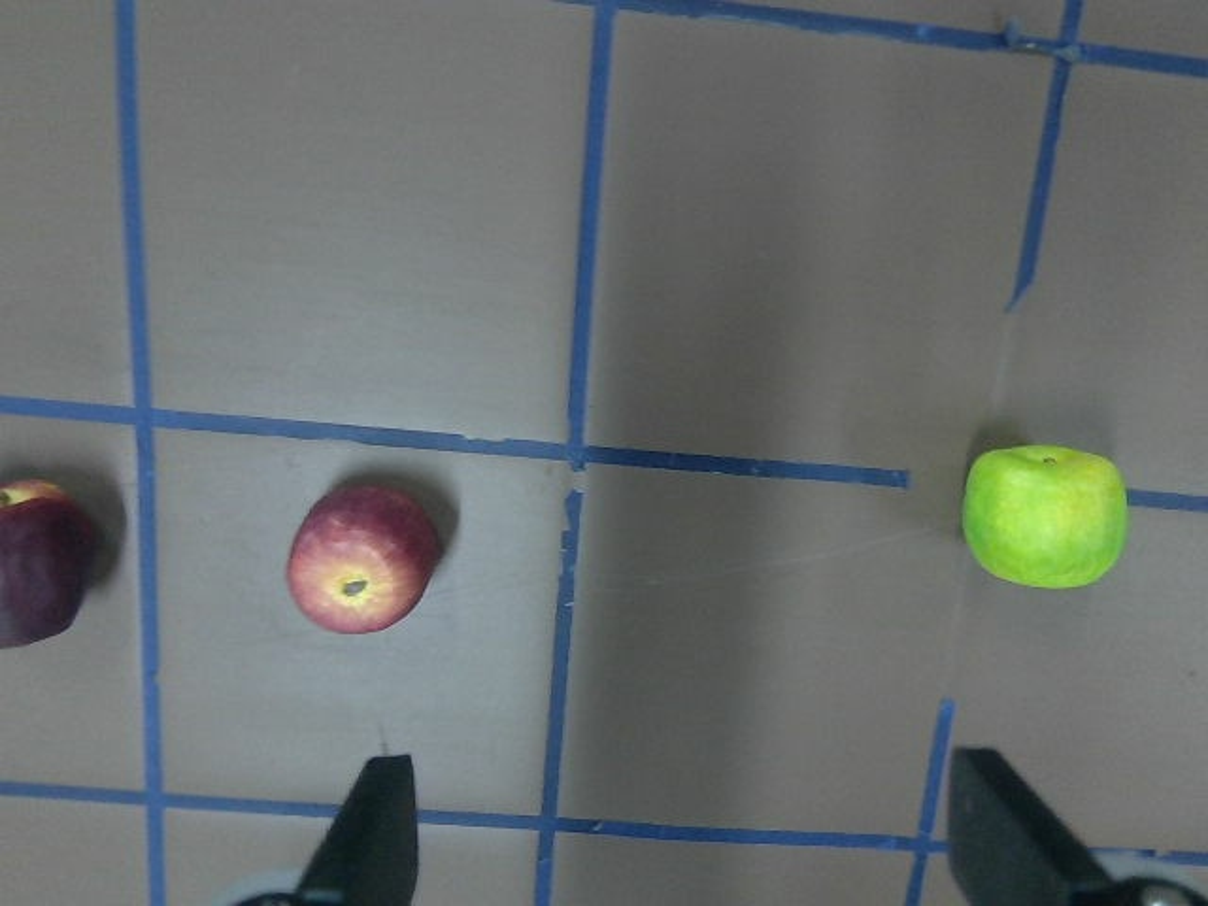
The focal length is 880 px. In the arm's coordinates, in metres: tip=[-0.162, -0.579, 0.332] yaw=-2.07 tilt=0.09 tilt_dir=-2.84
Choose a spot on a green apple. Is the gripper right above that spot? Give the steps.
Green apple: pixel (1046, 508)
Where the gripper would land: (597, 454)
Offset right in the picture ≈ 0.225 m
Offset up in the picture ≈ -0.023 m
Picture right, in the arm's axes = (cos(yaw), sin(yaw)) = (cos(-2.07), sin(-2.07)) = (-0.479, -0.878)
Picture up, in the arm's axes = (-sin(yaw), cos(yaw)) = (0.878, -0.479)
Move = offset right * picture right + offset up * picture up = 0.225 * (-0.479, -0.878) + (-0.023) * (0.878, -0.479) = (-0.128, -0.187) m
Target = tip + move = (-0.162, -0.579) + (-0.128, -0.187) = (-0.290, -0.766) m
Length of the move = sqrt((-0.128)^2 + (-0.187)^2) = 0.227 m
Lined up (within 0.02 m)? 0.227 >= 0.02, so no
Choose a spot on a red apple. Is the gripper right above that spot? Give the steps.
Red apple: pixel (367, 546)
Where the gripper would land: (597, 454)
Offset right in the picture ≈ -0.120 m
Offset up in the picture ≈ -0.032 m
Picture right, in the arm's axes = (cos(yaw), sin(yaw)) = (cos(-2.07), sin(-2.07)) = (-0.479, -0.878)
Picture up, in the arm's axes = (-sin(yaw), cos(yaw)) = (0.878, -0.479)
Move = offset right * picture right + offset up * picture up = -0.120 * (-0.479, -0.878) + (-0.032) * (0.878, -0.479) = (0.029, 0.121) m
Target = tip + move = (-0.162, -0.579) + (0.029, 0.121) = (-0.133, -0.458) m
Length of the move = sqrt(0.029^2 + 0.121^2) = 0.124 m
Lined up (within 0.02 m)? 0.124 >= 0.02, so no
